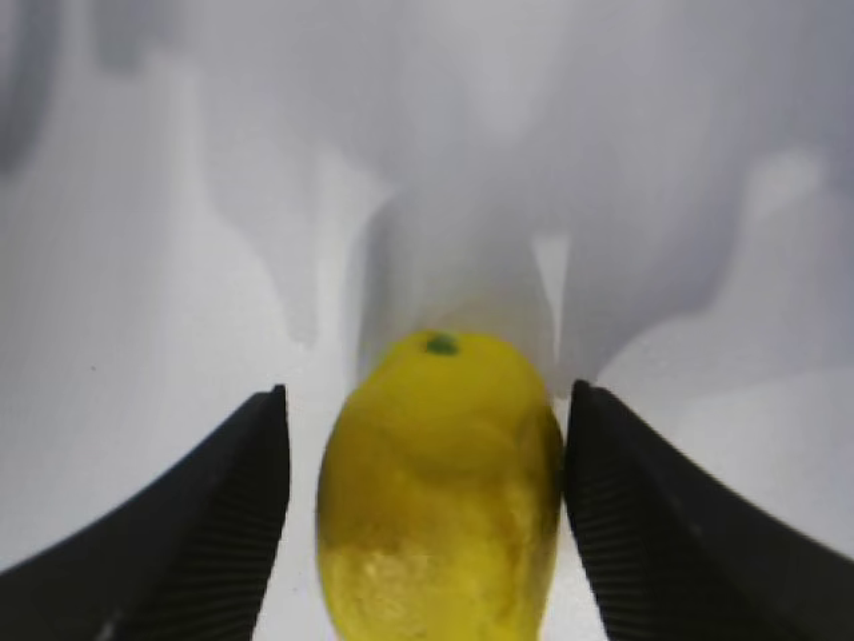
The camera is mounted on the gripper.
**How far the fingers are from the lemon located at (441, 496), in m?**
0.02 m

